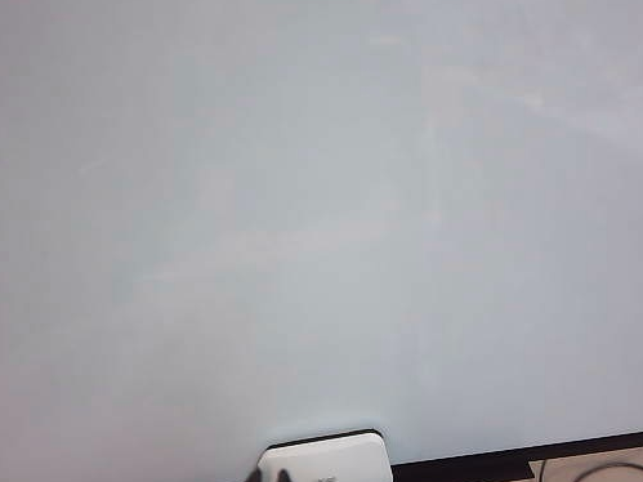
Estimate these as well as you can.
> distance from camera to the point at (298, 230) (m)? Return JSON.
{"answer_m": 0.526}
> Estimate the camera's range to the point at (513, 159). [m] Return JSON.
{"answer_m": 0.486}
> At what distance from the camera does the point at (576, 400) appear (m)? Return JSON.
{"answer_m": 0.551}
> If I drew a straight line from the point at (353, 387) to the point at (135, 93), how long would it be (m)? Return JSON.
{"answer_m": 0.336}
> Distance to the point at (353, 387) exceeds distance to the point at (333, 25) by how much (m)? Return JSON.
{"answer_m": 0.104}
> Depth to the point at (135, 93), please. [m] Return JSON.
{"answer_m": 0.501}
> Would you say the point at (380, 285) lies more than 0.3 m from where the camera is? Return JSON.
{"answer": true}
